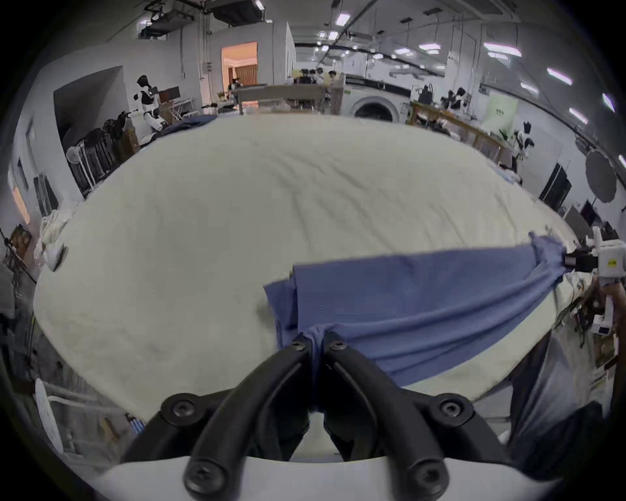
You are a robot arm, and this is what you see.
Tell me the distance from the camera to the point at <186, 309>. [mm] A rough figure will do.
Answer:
145 millimetres.
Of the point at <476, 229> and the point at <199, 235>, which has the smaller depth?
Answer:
The point at <199, 235>.
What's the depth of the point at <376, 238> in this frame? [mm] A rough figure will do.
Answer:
228 millimetres.
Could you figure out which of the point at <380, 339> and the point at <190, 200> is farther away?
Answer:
The point at <190, 200>.
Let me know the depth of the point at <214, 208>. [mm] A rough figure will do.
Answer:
238 millimetres.
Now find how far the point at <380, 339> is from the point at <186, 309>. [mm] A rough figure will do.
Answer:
184 millimetres.
